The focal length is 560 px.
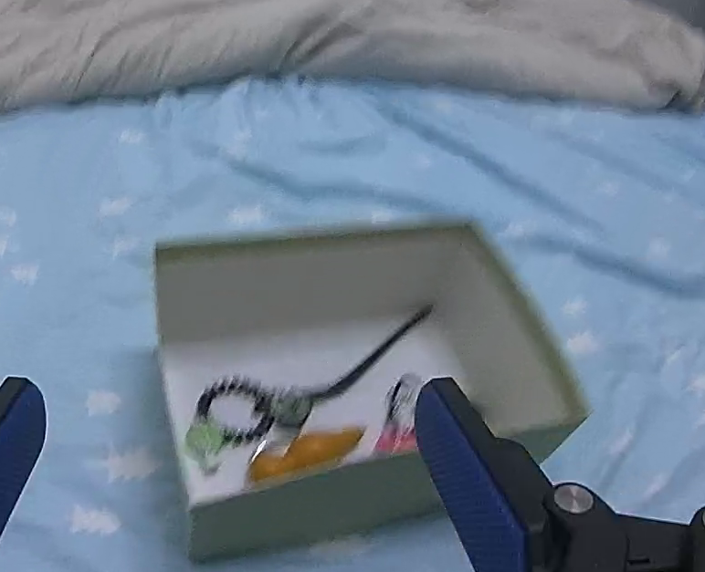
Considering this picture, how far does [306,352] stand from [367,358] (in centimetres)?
5.0

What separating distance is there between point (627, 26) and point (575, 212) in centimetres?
62.6

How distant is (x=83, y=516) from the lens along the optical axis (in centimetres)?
31.2

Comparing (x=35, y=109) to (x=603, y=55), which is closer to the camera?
(x=35, y=109)

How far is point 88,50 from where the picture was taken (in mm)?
616

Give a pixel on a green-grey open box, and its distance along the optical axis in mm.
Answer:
(287, 518), 287 mm

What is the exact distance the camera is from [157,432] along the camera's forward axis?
1.208ft

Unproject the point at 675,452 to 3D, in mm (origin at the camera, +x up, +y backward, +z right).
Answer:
(-152, -431, 296)

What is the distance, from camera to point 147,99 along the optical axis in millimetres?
663

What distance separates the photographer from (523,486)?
8.7 centimetres

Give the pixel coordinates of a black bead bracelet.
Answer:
(236,404)

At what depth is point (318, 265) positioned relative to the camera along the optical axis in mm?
405

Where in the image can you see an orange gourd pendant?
[310, 445]

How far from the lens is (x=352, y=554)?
13.25 inches

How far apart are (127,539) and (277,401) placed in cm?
14.4

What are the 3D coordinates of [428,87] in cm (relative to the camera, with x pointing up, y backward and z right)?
(29.0, -80.0, 12.2)

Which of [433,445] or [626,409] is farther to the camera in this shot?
[626,409]

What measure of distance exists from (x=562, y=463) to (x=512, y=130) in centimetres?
50.1

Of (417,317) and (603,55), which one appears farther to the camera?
(603,55)

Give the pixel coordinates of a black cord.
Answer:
(378, 349)

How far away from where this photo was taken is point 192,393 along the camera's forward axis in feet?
1.293
